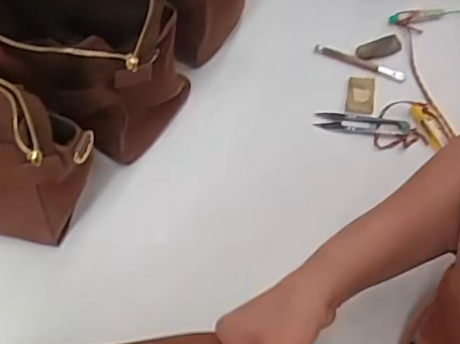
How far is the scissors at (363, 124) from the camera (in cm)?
63.7
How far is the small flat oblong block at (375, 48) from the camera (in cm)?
67.9
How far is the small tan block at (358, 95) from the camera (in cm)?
65.7
